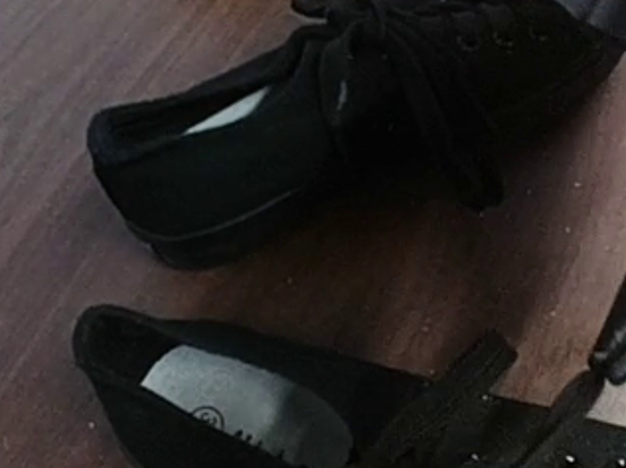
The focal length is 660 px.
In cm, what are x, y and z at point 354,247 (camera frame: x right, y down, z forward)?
(1.7, 0.6, 26.8)

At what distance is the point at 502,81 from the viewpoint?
24.5 cm

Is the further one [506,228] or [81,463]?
[506,228]

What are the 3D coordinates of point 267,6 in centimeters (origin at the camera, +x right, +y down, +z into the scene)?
(-2.4, -12.1, 33.9)

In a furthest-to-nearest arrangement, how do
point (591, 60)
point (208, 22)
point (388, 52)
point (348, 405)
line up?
1. point (208, 22)
2. point (591, 60)
3. point (388, 52)
4. point (348, 405)

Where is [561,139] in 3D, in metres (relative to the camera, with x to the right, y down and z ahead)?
(0.111, -0.041, 0.279)

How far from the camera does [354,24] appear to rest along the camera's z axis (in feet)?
0.744

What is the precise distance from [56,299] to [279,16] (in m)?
0.181

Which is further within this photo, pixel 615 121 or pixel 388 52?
pixel 615 121

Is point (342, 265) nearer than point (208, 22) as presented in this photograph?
Yes

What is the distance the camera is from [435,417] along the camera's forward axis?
6.06 inches

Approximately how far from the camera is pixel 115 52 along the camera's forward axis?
33.8cm

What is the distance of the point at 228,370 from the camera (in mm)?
187

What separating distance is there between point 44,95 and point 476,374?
0.275 m

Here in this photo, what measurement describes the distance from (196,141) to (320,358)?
8.5cm

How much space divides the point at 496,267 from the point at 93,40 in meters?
0.246

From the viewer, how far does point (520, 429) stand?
0.184 m

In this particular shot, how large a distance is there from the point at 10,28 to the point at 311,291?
256 millimetres

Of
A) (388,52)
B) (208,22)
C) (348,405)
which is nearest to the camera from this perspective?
(348,405)

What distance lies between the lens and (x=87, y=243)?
0.284 m

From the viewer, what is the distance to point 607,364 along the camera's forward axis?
0.519 feet

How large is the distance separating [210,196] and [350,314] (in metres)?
0.071

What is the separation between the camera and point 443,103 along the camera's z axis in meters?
0.231
